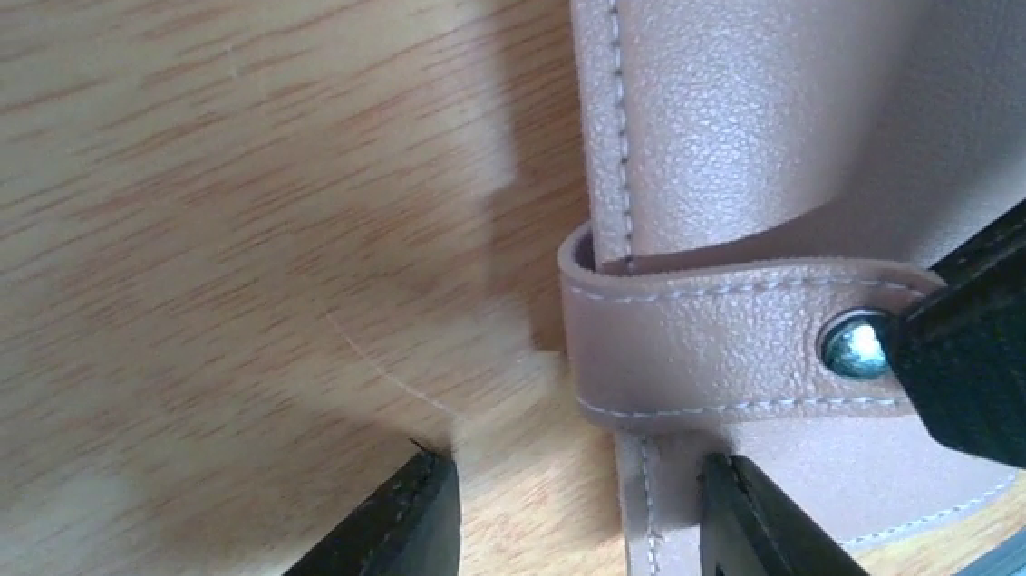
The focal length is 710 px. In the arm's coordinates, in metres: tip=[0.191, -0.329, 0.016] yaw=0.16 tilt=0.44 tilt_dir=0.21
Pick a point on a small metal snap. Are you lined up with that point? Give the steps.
Small metal snap: at (852, 348)
Spot straight below the gripper: (553, 453)
Gap right in the picture ~ 0.024 m
Gap up in the picture ~ 0.029 m
Picture right, in the arm's axes = (cos(yaw), sin(yaw)) = (cos(0.16), sin(0.16)) = (0.987, 0.159)
Picture up, in the arm's axes = (-sin(yaw), cos(yaw)) = (-0.159, 0.987)
Move = gap right * picture right + gap up * picture up = 0.024 * (0.987, 0.159) + 0.029 * (-0.159, 0.987) = (0.019, 0.032) m
Goal = tip + move = (0.191, -0.329) + (0.019, 0.032) = (0.210, -0.297) m
Length of the move = sqrt(0.019**2 + 0.032**2) = 0.037 m
Lined up (within 0.02 m)? 0.037 >= 0.02, so no
